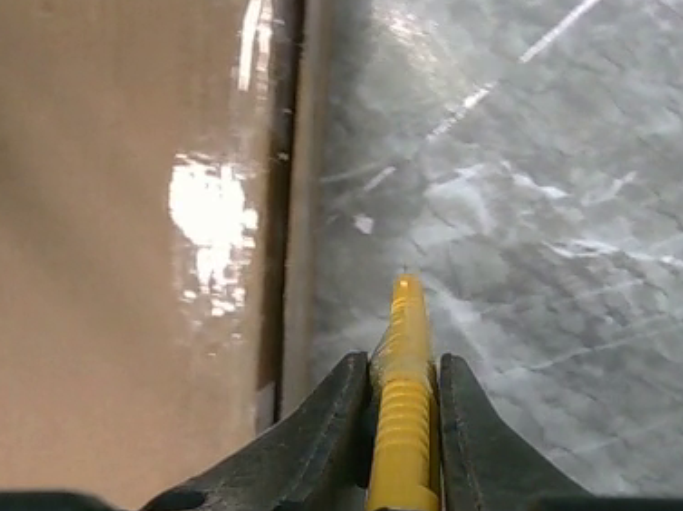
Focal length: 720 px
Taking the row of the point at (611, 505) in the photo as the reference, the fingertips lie above it.
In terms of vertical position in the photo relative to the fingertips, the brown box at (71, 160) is further up.
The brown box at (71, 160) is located 114 mm from the end effector's fingertips.
